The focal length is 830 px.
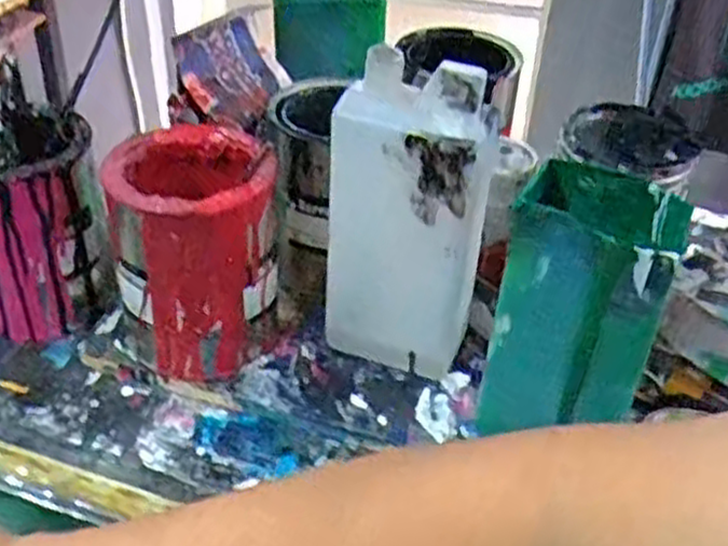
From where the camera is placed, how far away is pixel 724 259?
613 mm

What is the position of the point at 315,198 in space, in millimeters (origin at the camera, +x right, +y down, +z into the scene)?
(-35, -55, 608)

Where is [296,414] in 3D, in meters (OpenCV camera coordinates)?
(-0.046, 0.097, 0.569)

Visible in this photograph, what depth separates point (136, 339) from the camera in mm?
606

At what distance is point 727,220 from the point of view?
30.80 inches

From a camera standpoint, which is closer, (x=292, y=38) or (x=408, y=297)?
(x=408, y=297)

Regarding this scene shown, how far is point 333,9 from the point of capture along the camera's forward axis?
685 mm

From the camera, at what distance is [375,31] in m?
0.700

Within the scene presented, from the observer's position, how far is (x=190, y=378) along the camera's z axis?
580 millimetres

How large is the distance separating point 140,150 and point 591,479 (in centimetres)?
37.8

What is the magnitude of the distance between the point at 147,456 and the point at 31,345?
0.467 feet

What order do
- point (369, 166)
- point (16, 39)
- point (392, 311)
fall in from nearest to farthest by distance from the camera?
point (369, 166)
point (392, 311)
point (16, 39)

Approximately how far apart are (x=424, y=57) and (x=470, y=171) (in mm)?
286

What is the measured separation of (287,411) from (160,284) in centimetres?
12.1

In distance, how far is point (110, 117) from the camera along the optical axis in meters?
2.217

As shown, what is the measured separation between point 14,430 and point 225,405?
0.139 m

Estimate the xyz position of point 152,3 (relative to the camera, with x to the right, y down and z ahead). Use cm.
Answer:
(-52.1, -66.4, 206.9)

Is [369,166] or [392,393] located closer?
[369,166]

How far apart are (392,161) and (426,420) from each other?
18.1 centimetres

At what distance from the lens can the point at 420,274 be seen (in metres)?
0.546

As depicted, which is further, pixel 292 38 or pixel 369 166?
pixel 292 38

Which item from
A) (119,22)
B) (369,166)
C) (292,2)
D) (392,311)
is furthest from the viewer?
(119,22)

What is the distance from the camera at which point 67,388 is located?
594 millimetres
